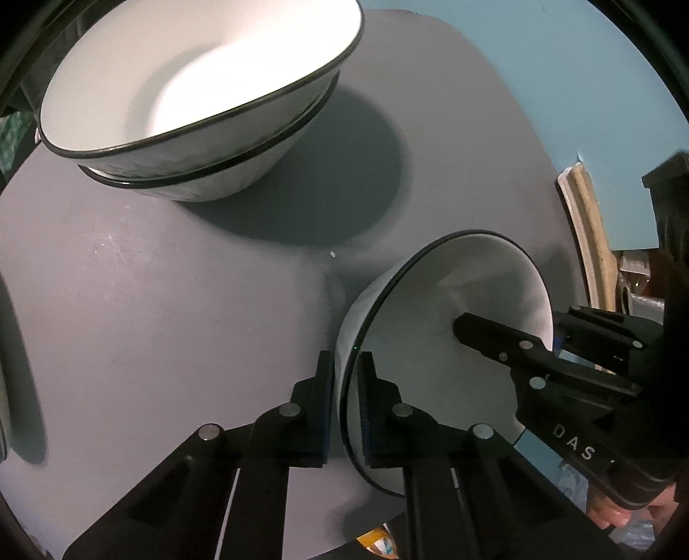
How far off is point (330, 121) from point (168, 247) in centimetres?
11.5

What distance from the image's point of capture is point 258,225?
0.12 meters

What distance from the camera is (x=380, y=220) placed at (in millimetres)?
142

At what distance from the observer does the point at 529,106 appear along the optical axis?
0.597 ft

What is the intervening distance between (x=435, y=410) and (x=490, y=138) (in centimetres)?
21.4

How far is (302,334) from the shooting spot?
0.13 metres

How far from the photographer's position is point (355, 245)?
0.14m

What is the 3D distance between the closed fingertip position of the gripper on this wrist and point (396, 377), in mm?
37

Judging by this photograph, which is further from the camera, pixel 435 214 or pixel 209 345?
pixel 435 214

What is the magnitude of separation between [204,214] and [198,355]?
7.1 centimetres

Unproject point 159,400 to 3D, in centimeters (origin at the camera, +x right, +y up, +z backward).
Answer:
(-9.9, -5.9, -10.8)

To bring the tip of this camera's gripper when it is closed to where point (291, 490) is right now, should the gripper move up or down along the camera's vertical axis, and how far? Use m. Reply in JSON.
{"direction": "down", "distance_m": 0.089}

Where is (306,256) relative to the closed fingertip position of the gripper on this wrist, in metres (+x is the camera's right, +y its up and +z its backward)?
(-0.018, 0.052, -0.001)

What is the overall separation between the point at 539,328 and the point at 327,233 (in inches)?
4.84

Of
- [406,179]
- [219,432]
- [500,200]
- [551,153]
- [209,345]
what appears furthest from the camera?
[551,153]

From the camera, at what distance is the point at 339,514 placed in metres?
0.14

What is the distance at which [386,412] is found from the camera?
0.264ft

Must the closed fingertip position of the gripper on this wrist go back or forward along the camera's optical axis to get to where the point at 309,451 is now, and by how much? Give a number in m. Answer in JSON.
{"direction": "back", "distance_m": 0.066}

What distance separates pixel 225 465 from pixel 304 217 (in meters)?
0.12

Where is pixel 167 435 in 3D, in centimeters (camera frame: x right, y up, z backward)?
(-9.9, -8.2, -10.8)

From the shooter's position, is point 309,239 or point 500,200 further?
point 500,200

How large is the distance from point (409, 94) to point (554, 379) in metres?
0.20

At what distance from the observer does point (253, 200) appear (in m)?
0.12

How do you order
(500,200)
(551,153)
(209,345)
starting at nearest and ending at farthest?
(209,345) → (500,200) → (551,153)

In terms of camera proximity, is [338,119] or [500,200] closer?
[338,119]

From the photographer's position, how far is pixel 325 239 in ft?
0.44

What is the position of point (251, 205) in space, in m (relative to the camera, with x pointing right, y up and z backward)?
(-0.047, 0.043, -0.123)
